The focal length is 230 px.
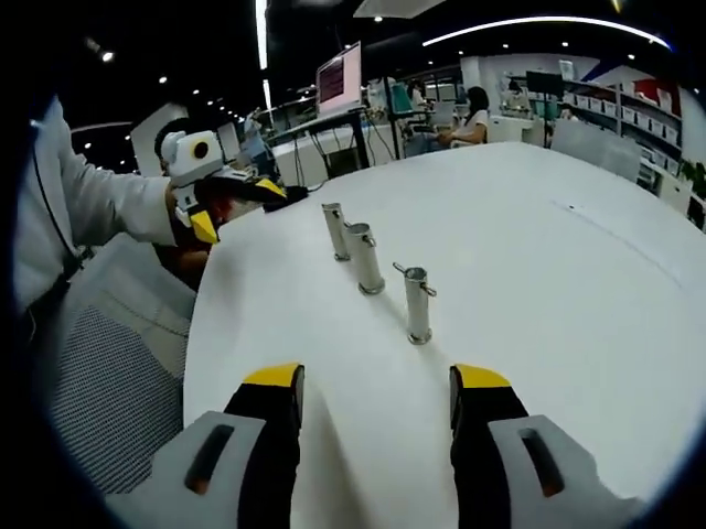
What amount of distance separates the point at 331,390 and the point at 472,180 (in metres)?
0.445

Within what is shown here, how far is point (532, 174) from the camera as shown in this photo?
1.359ft

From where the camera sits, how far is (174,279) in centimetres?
26.4

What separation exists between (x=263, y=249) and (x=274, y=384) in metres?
0.289

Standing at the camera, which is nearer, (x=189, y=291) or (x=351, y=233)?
(x=351, y=233)

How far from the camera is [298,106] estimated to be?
4393 mm

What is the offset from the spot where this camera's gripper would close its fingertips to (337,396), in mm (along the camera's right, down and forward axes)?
(-24, 28, 17)

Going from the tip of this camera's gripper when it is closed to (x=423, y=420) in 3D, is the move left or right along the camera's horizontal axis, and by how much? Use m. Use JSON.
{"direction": "right", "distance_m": 0.031}

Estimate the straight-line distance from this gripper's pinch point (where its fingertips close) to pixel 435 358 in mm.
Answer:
52

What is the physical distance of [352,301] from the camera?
0.706ft

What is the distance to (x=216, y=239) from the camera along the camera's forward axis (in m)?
0.204

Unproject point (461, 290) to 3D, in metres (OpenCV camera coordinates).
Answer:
(0.086, 0.022, 0.199)

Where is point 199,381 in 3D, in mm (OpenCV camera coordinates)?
(-159, 110, 159)

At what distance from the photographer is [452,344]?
158mm

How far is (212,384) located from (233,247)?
279mm

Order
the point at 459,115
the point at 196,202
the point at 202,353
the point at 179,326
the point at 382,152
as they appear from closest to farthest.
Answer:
1. the point at 202,353
2. the point at 196,202
3. the point at 179,326
4. the point at 382,152
5. the point at 459,115

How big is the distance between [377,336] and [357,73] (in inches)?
29.00

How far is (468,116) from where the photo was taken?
167.3 centimetres

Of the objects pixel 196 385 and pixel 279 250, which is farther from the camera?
pixel 279 250

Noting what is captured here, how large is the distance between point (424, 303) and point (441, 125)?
2.928 m

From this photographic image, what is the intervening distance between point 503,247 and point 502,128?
133.30 inches

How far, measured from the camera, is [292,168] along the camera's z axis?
1806 mm

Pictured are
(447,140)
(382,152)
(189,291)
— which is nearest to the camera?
(189,291)

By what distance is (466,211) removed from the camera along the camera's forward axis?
0.314 metres

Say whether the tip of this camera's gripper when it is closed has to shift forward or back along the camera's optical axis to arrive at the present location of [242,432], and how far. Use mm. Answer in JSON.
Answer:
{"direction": "back", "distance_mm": 73}

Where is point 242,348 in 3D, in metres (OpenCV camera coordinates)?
(-0.118, 0.078, 0.188)
